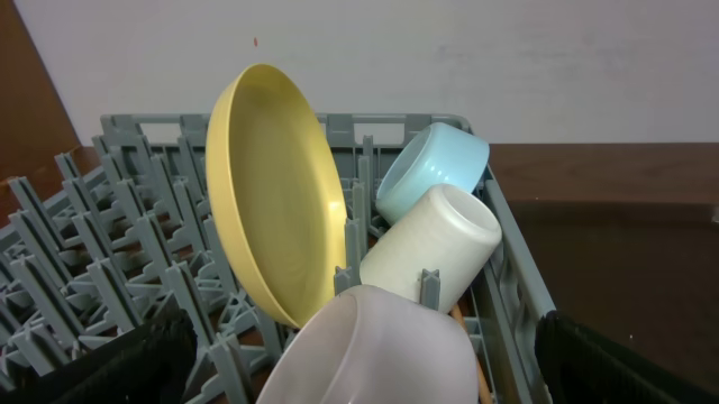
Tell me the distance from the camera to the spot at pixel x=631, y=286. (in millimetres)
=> Estimated at 319 millimeters.
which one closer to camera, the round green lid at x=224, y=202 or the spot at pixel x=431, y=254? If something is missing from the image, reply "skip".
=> skip
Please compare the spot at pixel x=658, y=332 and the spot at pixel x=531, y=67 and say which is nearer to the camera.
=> The spot at pixel x=658, y=332 sits closer.
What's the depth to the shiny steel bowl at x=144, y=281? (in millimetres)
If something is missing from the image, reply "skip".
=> skip
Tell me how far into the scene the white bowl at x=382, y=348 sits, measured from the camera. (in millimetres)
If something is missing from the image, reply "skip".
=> It's roughly 135 millimeters from the lens.
